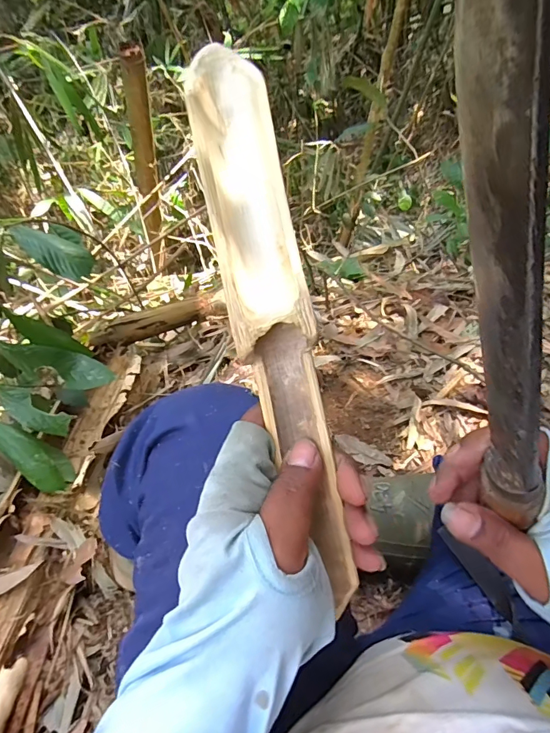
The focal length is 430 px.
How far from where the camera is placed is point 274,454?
22.7 cm

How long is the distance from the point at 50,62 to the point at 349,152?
1.64 meters

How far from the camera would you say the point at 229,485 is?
0.21 meters

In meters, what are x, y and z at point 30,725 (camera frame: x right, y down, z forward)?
(-0.296, 0.434, 0.521)

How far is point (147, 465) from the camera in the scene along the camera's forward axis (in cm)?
33.1

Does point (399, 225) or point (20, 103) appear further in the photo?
point (399, 225)

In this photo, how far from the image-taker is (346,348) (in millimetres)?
1019

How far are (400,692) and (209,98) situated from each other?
0.34 metres

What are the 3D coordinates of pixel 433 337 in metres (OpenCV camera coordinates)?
(0.380, -0.070, 1.036)

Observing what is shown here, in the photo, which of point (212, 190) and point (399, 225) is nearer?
point (212, 190)

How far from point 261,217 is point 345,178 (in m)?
2.75

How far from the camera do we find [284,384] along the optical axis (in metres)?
0.23

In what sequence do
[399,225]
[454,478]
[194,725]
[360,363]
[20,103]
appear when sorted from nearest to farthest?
[194,725], [454,478], [360,363], [20,103], [399,225]

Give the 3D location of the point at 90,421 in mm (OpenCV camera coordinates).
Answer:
(-348, 104, 813)

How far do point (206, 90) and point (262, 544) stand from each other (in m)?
0.22

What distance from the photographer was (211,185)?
20.9 cm

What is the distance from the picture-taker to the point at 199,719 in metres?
0.18

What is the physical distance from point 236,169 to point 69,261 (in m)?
0.54

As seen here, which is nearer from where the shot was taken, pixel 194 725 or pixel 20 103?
pixel 194 725

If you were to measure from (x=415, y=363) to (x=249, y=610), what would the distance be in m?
0.86

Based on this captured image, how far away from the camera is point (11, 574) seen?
23.26 inches

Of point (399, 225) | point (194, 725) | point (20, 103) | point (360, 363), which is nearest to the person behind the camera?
point (194, 725)

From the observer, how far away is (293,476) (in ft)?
0.70
